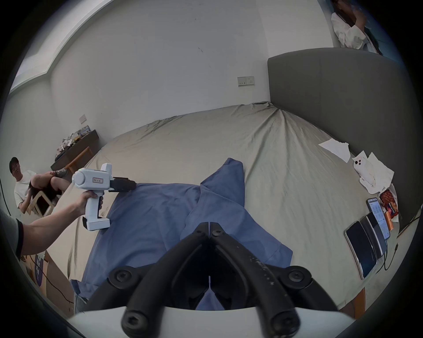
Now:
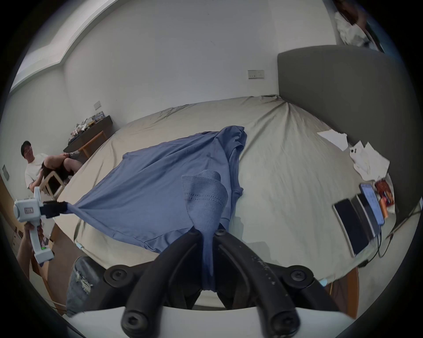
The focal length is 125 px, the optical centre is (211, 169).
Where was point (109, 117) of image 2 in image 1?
[95, 131]
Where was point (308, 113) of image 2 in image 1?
[304, 121]
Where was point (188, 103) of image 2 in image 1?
[176, 114]
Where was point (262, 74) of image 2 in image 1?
[252, 81]
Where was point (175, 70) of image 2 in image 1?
[161, 80]
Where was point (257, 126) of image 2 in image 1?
[256, 142]
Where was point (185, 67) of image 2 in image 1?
[171, 76]
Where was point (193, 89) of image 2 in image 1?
[180, 100]
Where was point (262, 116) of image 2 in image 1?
[259, 128]
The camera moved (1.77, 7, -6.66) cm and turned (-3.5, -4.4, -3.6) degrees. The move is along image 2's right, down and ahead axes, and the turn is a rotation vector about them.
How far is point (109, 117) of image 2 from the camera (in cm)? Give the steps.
In image 1: (95, 131)
Lens distortion: too large to triangulate
Depth by eye ≈ 134.6 cm
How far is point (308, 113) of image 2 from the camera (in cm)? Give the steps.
In image 1: (304, 121)
Lens distortion: too large to triangulate
Depth by eye ≈ 64.7 cm
